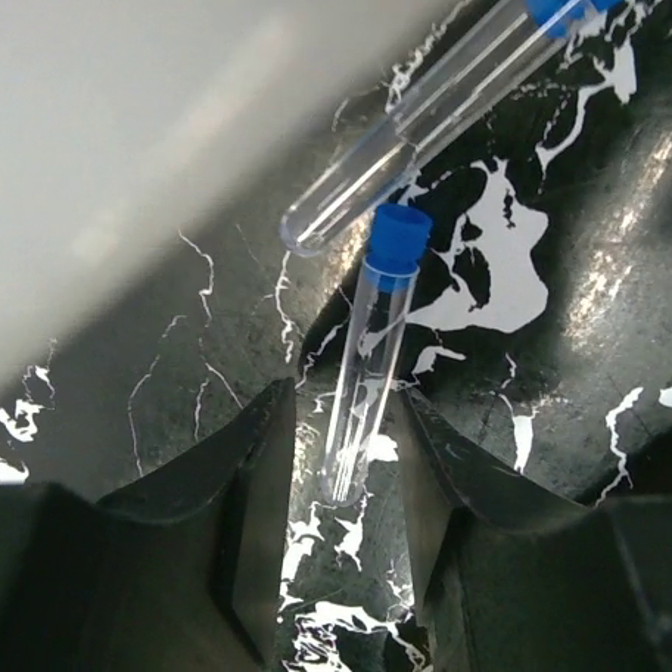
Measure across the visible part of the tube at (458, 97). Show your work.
True size: about 1.4 cm
Edge pixels: (433, 68), (477, 120)
Apparent size = sqrt((477 - 433)^2 + (120 - 68)^2) = 68 px
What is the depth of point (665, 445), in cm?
13.7
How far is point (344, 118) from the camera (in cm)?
12.4
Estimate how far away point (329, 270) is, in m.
0.14
